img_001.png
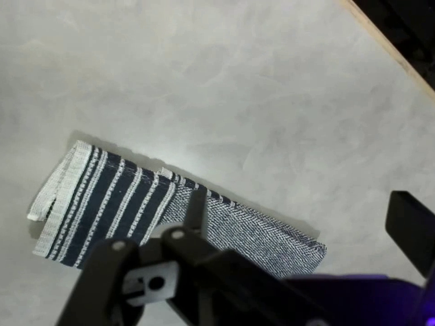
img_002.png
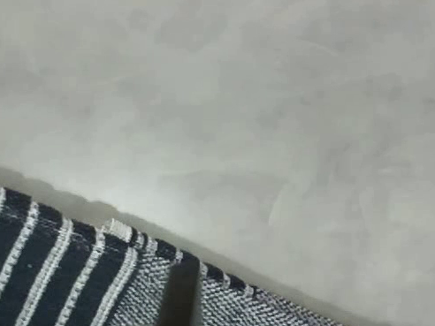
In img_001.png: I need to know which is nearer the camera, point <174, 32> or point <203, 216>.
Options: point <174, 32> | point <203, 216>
point <203, 216>
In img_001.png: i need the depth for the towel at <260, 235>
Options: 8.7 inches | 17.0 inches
17.0 inches
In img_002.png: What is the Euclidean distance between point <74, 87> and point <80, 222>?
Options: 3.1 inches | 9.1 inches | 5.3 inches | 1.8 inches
3.1 inches
